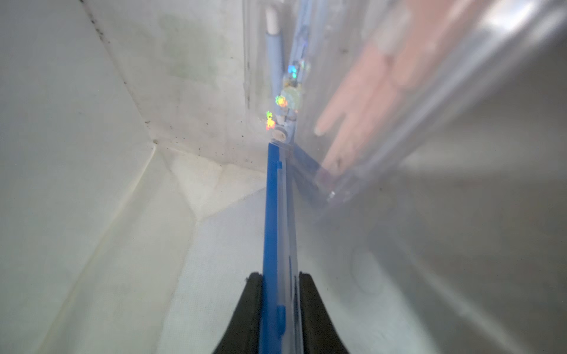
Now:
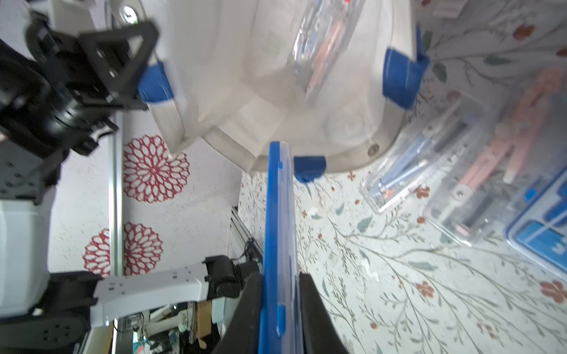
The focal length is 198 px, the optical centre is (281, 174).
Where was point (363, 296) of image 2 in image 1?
out of view
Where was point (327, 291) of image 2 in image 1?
out of view
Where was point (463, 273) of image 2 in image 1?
out of view
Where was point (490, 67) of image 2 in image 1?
out of view
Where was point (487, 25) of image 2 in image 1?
out of view
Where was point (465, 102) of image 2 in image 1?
out of view
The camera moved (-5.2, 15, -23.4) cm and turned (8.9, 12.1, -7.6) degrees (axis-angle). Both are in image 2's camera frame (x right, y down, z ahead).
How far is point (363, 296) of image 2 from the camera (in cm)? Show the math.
In image 1: out of view, so can't triangulate
Depth by eye: about 27.3 cm
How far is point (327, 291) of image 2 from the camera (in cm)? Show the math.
In image 1: out of view, so can't triangulate
Depth by eye: about 33.4 cm
